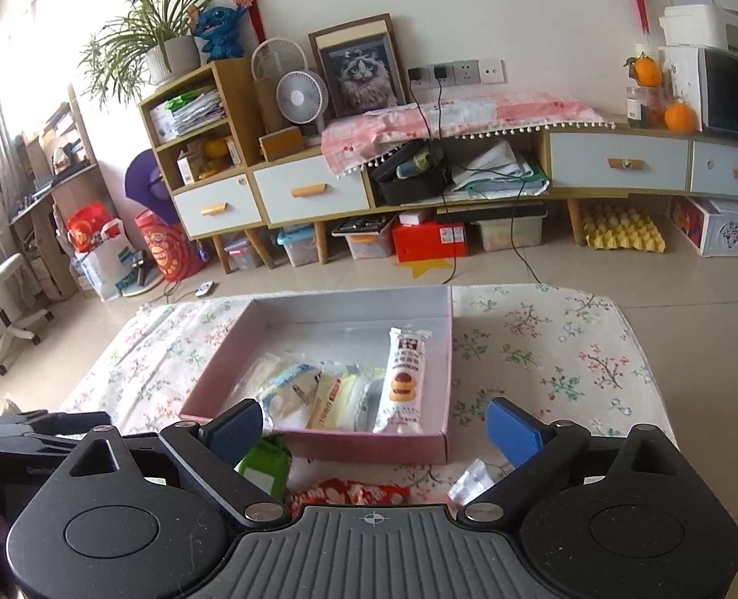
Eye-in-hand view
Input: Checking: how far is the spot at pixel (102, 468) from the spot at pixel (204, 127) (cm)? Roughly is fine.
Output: Approx. 127 centimetres.
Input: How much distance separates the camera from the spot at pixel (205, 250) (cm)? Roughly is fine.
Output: Approx. 146 centimetres.
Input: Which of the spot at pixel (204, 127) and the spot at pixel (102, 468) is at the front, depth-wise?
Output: The spot at pixel (102, 468).
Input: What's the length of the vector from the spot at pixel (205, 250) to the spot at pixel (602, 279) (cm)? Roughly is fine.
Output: Approx. 145 centimetres.
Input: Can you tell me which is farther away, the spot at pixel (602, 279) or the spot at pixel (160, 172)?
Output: The spot at pixel (160, 172).
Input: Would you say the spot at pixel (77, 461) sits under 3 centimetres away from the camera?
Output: No.
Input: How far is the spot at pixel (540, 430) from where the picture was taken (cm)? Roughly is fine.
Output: Approx. 9 centimetres.
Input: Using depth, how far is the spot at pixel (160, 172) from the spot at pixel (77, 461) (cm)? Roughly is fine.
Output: Approx. 153 centimetres.
